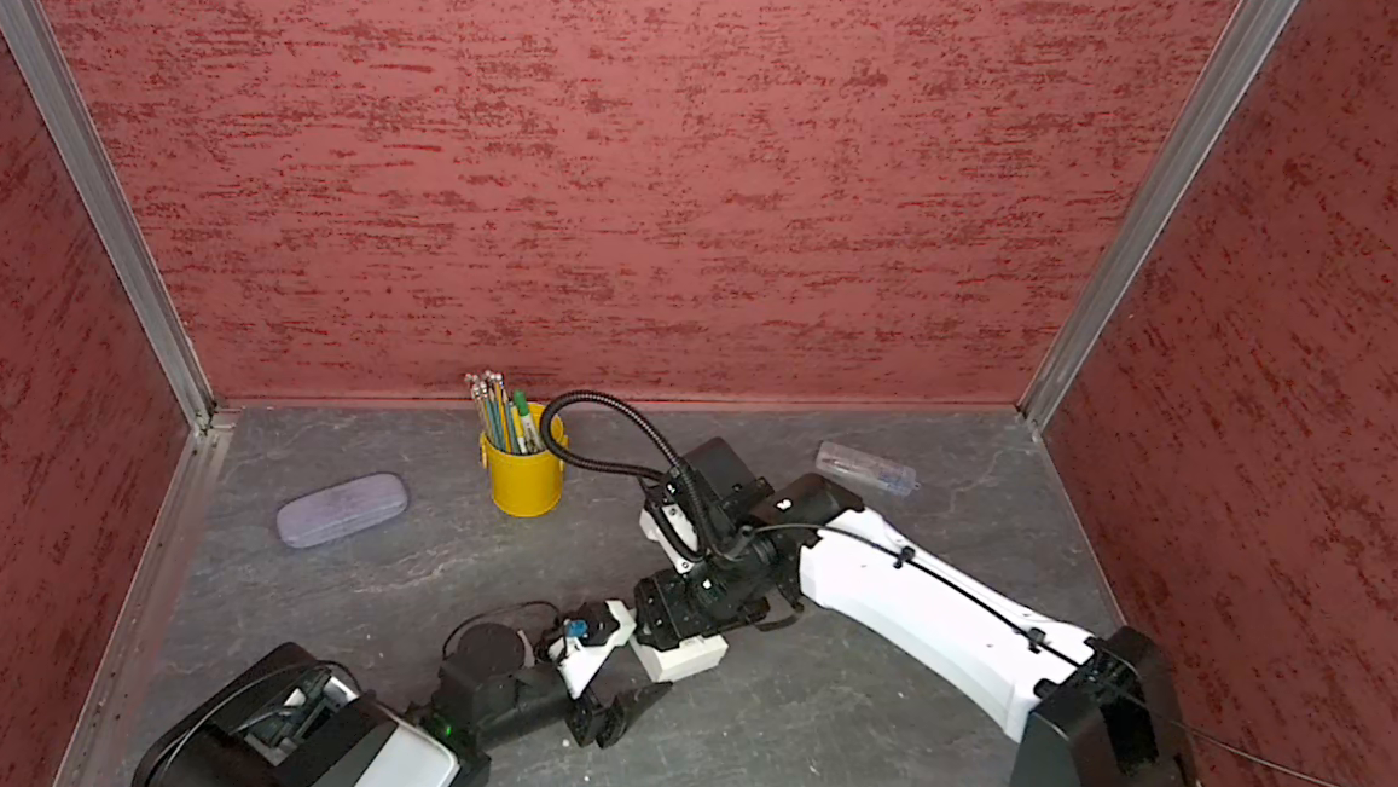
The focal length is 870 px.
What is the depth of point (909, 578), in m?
0.560
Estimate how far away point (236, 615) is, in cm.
102.1
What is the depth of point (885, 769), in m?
0.912
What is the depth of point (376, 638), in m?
1.001
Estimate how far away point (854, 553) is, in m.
0.581
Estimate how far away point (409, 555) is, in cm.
108.0
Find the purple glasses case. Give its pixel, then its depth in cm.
(319, 514), 107.4 cm
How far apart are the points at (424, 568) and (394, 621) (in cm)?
7.9
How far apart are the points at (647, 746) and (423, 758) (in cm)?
33.5
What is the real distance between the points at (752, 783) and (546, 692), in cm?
26.2
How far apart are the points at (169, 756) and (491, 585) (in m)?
0.567
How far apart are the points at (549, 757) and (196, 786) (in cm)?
48.1
